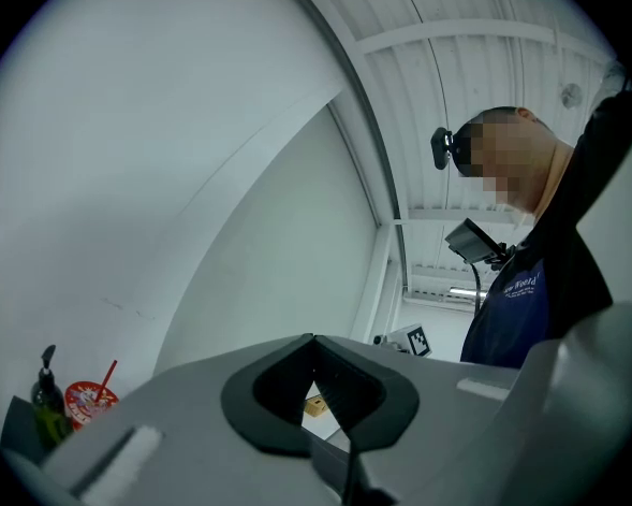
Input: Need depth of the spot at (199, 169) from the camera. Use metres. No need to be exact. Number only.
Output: 0.3
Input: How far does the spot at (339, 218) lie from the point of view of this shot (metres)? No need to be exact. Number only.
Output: 1.2
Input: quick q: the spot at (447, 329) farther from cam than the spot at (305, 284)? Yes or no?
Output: yes
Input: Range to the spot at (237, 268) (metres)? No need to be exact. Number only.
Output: 0.6
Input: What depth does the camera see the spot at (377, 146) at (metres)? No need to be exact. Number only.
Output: 1.3
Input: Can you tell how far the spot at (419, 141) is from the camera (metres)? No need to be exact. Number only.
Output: 1.3
